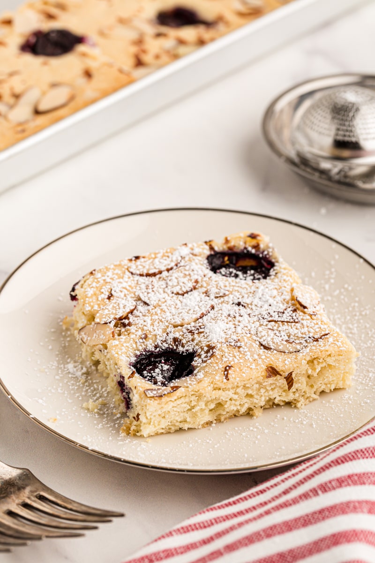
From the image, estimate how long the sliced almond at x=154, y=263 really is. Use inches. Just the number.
0.7
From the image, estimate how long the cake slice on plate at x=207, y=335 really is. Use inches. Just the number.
3.4
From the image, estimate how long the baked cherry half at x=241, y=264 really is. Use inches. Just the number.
0.9
